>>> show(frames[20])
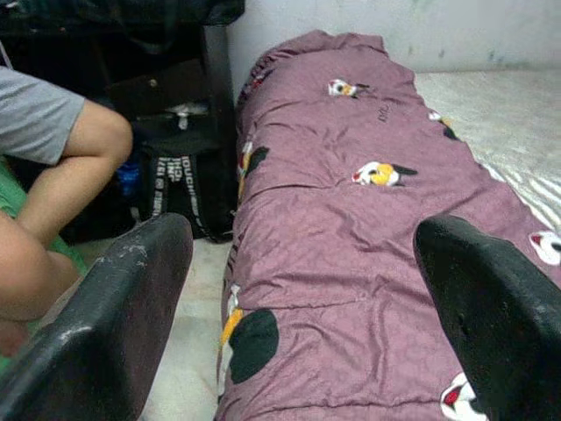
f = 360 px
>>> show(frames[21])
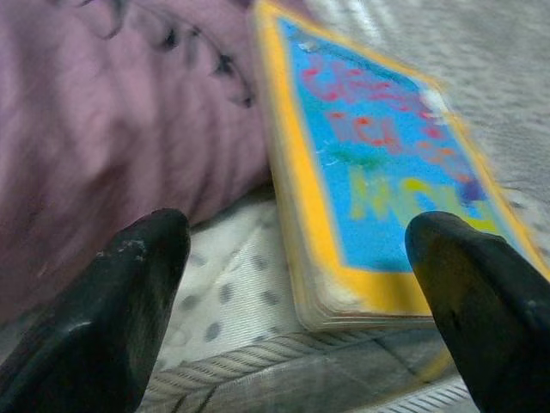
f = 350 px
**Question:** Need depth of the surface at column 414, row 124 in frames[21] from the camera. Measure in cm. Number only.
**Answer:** 20.5

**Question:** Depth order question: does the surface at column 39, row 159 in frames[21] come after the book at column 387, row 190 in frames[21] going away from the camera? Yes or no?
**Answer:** No

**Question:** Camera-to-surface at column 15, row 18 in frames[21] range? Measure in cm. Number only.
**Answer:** 9.0

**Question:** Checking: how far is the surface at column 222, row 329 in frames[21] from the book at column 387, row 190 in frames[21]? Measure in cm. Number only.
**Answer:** 8.9

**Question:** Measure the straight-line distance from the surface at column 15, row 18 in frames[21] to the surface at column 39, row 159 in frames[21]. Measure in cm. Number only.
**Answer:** 3.9

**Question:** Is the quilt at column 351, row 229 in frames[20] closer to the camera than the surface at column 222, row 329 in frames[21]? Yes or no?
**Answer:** No

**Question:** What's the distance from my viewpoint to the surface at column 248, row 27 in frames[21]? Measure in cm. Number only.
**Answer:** 16.3

